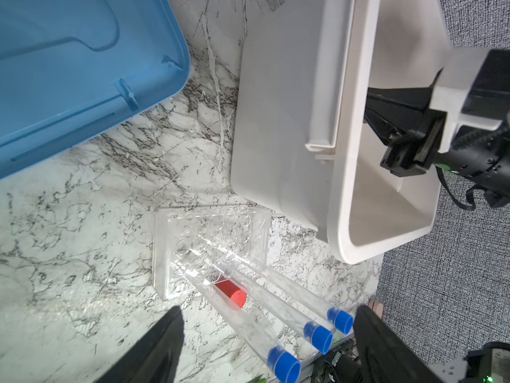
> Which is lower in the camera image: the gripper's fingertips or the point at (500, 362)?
the point at (500, 362)
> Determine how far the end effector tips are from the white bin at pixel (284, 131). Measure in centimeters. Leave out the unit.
14.1
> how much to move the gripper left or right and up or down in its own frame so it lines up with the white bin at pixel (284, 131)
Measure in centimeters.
1.7 right; 5.0 up
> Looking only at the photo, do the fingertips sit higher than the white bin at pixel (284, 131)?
no
